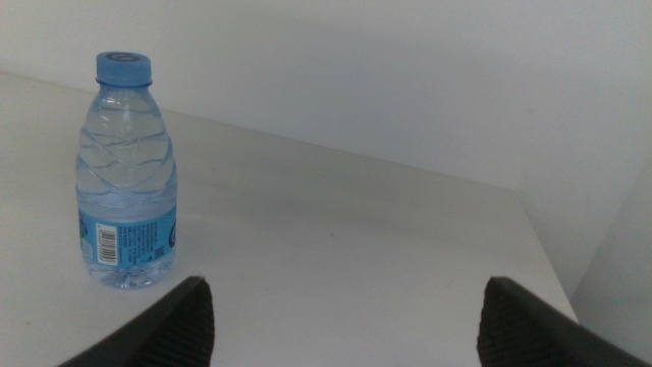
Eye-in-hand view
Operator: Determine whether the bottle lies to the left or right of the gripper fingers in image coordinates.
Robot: left
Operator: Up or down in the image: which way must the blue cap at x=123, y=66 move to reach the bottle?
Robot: down
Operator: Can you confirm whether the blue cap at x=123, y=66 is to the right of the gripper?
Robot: nope
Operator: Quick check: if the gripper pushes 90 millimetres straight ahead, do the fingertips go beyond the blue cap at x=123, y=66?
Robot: nope
